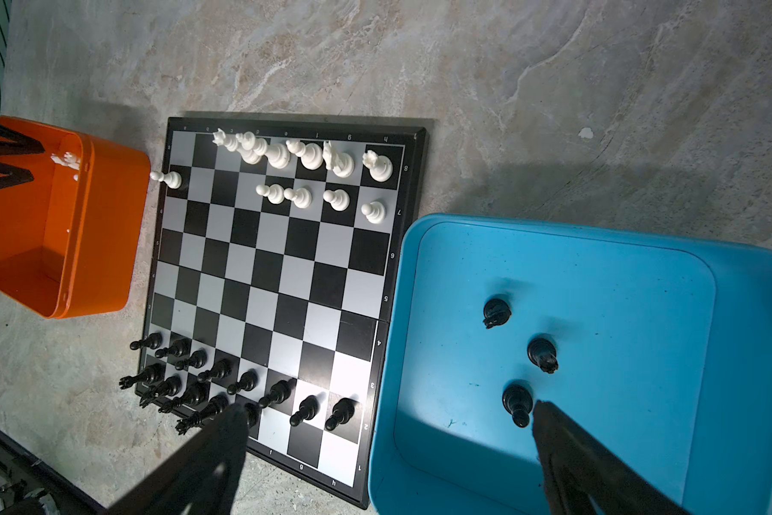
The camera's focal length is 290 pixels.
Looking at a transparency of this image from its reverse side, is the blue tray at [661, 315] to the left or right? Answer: left
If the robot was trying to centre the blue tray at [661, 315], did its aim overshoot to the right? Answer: no
